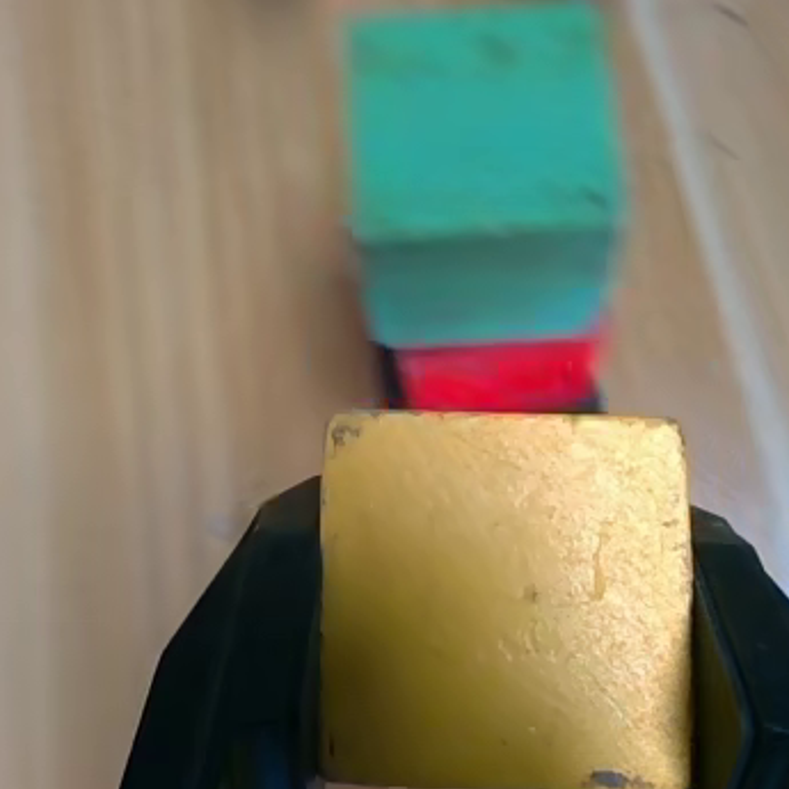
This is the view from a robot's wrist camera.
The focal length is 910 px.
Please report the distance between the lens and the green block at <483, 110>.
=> About 13.6 cm.
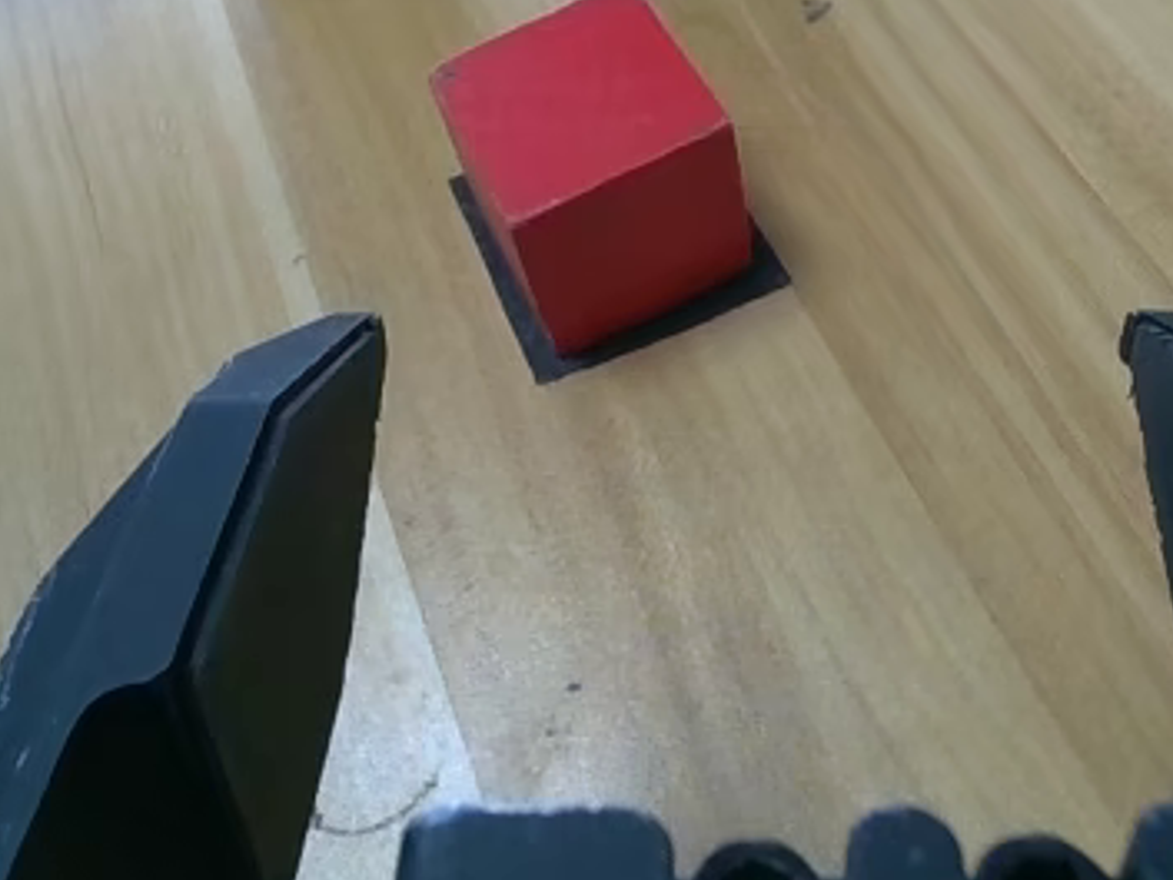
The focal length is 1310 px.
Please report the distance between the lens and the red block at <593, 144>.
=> About 20.8 cm.
